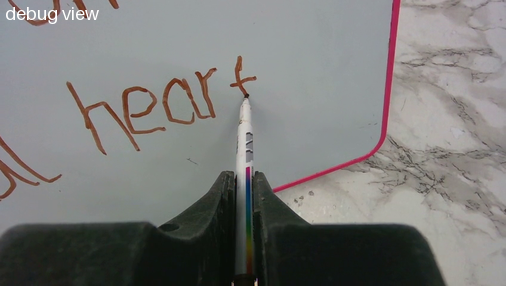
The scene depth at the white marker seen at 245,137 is 16.3cm.
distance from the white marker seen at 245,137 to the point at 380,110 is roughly 13.9cm
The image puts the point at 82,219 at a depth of 22.7cm.
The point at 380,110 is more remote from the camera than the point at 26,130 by 5.8cm.
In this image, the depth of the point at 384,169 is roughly 29.4cm.
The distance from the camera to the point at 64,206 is 21.6cm.
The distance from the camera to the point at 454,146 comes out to 30.3cm.
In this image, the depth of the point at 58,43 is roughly 14.5cm.
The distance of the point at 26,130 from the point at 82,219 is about 9.4cm.
